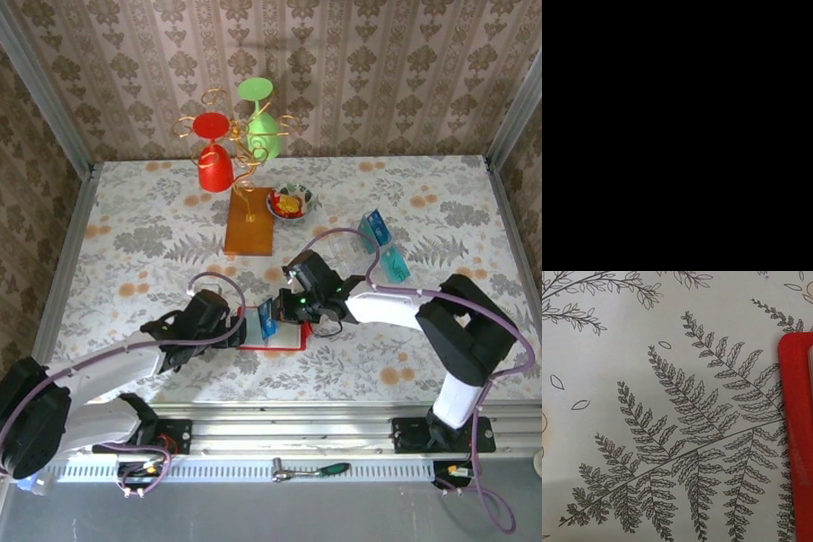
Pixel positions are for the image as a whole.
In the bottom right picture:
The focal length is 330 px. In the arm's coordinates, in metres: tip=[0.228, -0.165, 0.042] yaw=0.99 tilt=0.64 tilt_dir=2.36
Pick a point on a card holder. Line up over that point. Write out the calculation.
Card holder: at (797, 466)
Spot straight below the gripper: (691, 495)
Offset right in the image ≈ 0.040 m
Offset up in the image ≈ 0.011 m
Image right, in the arm's axes = (cos(yaw), sin(yaw)) = (cos(0.99), sin(0.99)) = (0.549, 0.836)
Image up, in the arm's axes = (-sin(yaw), cos(yaw)) = (-0.836, 0.549)
Move = offset right × image right + offset up × image up = 0.040 × (0.549, 0.836) + 0.011 × (-0.836, 0.549) = (0.013, 0.039) m
Goal = tip + move = (0.228, -0.165) + (0.013, 0.039) = (0.241, -0.126) m
Distance to move = √(0.013² + 0.039²) = 0.041 m
Lined up already (within 0.02 m)? 0.041 ≥ 0.02, so no
